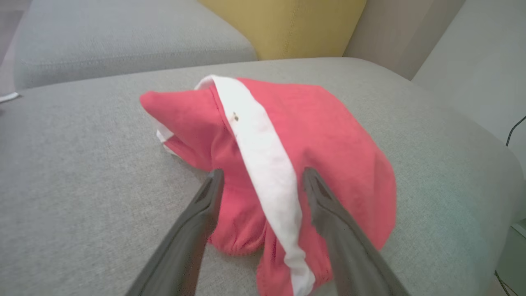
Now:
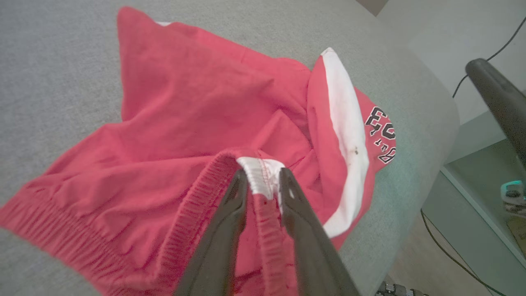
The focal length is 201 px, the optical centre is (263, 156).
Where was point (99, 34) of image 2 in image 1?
hidden
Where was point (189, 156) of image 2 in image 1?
hidden
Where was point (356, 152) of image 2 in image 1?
moved
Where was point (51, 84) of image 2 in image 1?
hidden
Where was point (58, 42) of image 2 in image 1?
hidden
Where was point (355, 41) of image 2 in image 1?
[398, 101]
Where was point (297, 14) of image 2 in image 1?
[344, 84]
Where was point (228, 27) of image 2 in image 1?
hidden
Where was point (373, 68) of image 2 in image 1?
[420, 122]
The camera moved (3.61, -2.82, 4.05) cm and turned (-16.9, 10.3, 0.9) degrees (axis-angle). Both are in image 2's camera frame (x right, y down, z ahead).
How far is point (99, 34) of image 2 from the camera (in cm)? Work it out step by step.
Match in image 1: hidden, so can't triangulate
Estimated depth ≈ 17.7 cm
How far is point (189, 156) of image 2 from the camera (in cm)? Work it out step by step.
Match in image 1: hidden, so can't triangulate
Estimated depth ≈ 13.1 cm
